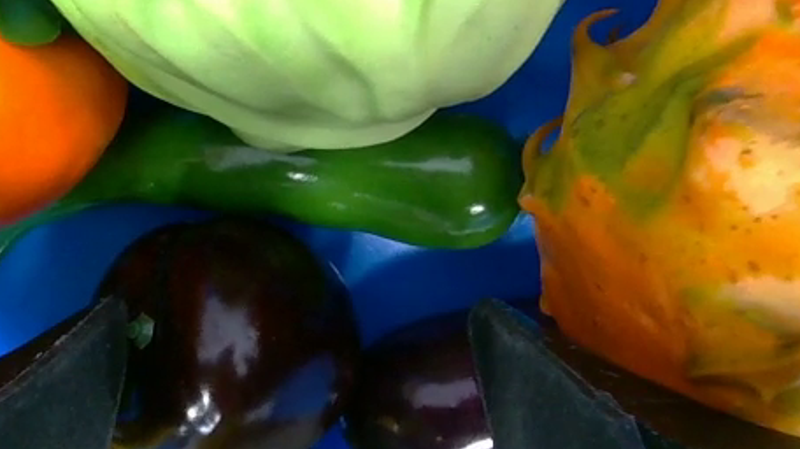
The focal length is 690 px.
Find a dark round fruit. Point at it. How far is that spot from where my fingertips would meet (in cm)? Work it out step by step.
Where the fingertips would meet: at (304, 319), depth: about 14.9 cm
Dark round fruit: at (237, 381), depth: about 14.3 cm
Forward = object depth - fingertip depth = 14.3 - 14.9 = -0.6 cm
Right of the fingertips: about -1.4 cm
Down from the fingertips: about 1.2 cm
Distance = sqrt(forward^2 + right^2 + down^2) = sqrt((-0.6)^2 + (-1.4)^2 + 1.2^2) = 1.9 cm
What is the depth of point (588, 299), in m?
0.108
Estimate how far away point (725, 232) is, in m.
0.083
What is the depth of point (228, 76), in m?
0.101
